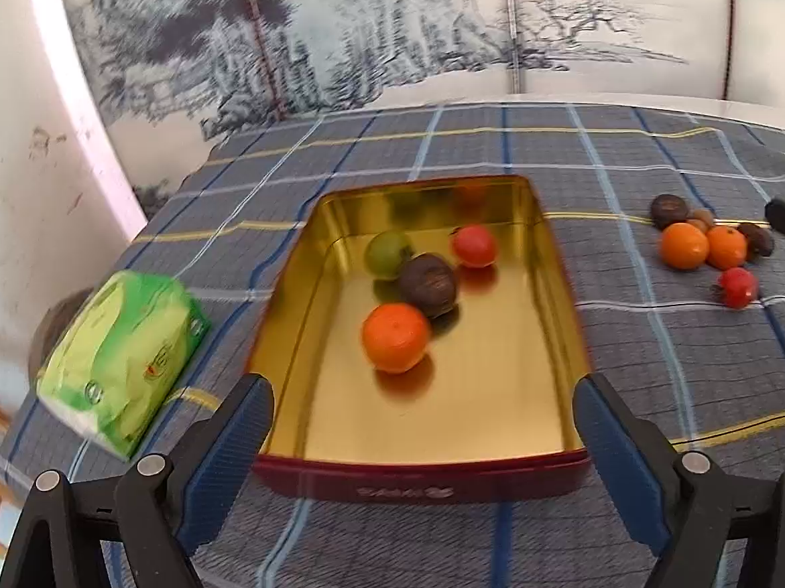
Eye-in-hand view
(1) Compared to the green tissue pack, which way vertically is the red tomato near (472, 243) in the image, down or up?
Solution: up
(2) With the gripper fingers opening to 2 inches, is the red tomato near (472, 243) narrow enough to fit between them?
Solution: yes
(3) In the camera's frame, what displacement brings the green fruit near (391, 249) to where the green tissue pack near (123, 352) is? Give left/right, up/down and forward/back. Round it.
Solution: 7 inches to the left, then 3 inches down, then 3 inches back
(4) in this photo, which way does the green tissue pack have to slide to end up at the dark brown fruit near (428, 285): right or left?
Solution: right
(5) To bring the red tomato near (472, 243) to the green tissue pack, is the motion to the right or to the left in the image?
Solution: left
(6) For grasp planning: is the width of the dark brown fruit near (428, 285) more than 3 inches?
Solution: no
